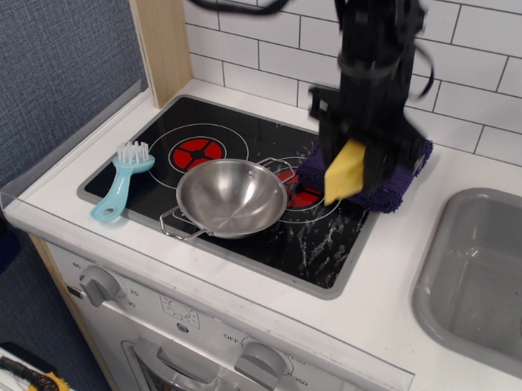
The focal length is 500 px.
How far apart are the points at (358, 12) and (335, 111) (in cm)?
9.2
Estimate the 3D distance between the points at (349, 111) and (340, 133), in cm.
3.4
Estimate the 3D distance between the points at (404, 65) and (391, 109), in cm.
3.3
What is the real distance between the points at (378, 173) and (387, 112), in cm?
4.5
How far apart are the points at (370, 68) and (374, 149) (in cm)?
6.2
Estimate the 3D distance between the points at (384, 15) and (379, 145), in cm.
9.4
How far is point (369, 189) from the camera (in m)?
0.386
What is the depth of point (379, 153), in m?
0.353
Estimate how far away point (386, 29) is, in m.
0.307
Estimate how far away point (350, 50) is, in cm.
32.5
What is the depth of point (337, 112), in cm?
38.3
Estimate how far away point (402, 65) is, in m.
0.342
